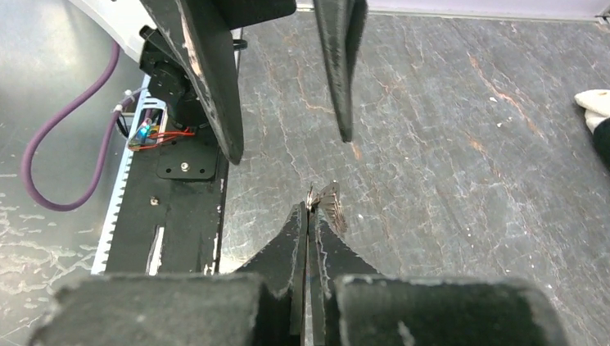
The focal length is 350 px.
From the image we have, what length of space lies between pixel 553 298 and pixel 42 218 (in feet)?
1.887

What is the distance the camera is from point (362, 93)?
0.513 metres

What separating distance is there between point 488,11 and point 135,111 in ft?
2.017

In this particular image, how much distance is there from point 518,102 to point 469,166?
15.4 cm

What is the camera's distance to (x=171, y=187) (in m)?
0.422

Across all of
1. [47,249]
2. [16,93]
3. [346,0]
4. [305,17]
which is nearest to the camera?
[346,0]

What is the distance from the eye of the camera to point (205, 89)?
14.0 cm

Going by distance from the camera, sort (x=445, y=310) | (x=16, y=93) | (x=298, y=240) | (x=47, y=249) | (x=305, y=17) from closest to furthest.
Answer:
(x=445, y=310), (x=298, y=240), (x=47, y=249), (x=16, y=93), (x=305, y=17)

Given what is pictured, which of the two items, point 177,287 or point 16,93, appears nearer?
point 177,287

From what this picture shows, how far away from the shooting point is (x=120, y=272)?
37.3 centimetres

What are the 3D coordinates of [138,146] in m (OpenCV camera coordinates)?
(-0.203, -0.033, 0.435)

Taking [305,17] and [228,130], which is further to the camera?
[305,17]

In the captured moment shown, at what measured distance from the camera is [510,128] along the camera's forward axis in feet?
1.629

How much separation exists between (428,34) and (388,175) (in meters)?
0.287

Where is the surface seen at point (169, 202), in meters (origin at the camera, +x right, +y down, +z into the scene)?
(-0.156, 0.034, 0.413)

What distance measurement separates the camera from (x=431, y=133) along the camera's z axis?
0.485 m

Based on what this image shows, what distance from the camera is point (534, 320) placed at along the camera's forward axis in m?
0.031

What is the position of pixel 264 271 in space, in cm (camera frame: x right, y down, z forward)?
(-0.9, 2.2, 7.9)

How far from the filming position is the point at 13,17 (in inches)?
21.50

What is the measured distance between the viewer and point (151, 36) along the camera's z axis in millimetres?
330

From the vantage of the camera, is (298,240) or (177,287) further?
(298,240)

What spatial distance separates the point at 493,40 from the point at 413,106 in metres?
0.220

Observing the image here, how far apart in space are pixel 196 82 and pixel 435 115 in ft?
1.414
